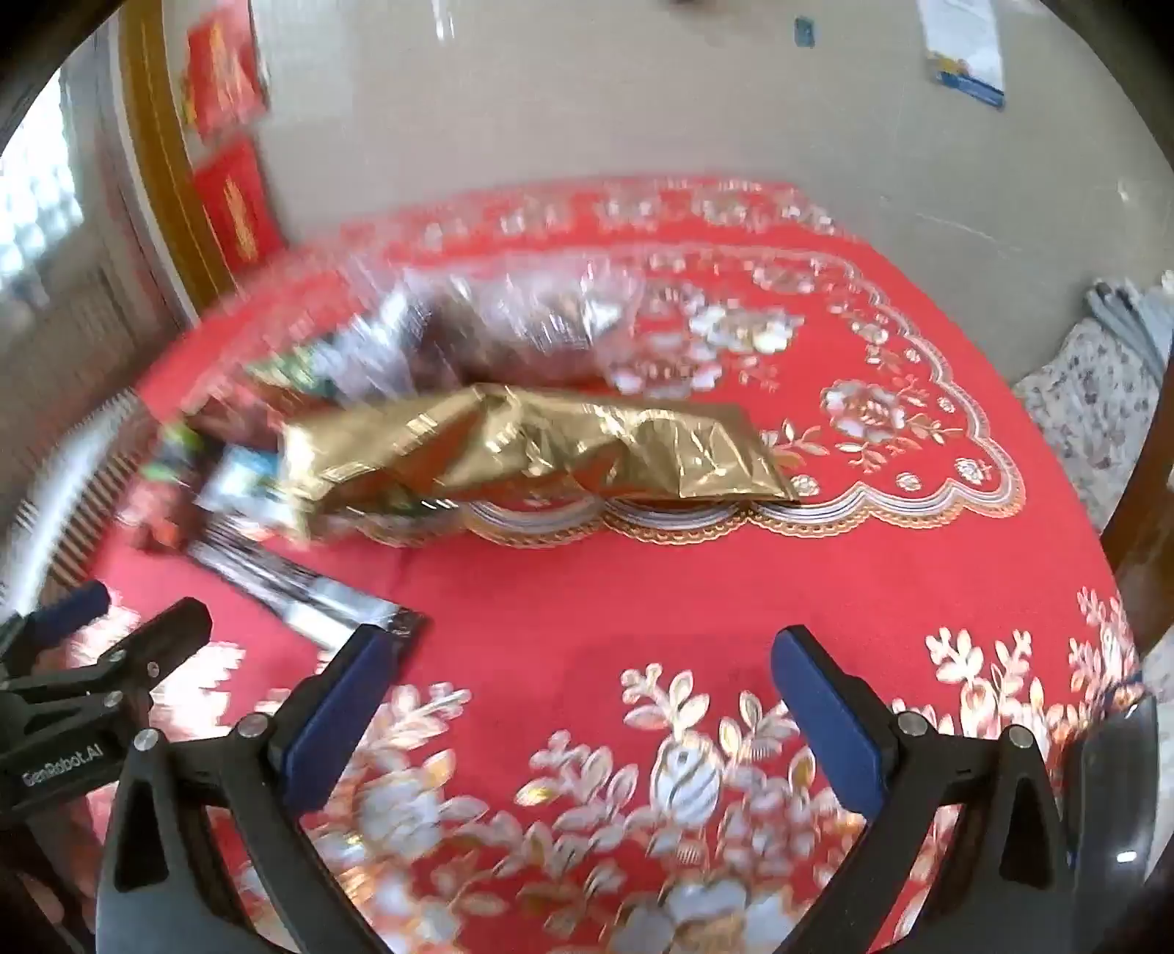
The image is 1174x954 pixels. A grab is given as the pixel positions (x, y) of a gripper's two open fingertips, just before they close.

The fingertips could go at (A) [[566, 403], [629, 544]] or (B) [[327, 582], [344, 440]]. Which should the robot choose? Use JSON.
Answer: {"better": "A", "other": "off_balance"}

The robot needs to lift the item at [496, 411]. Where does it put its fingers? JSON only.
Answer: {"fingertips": [[481, 577], [590, 388]]}

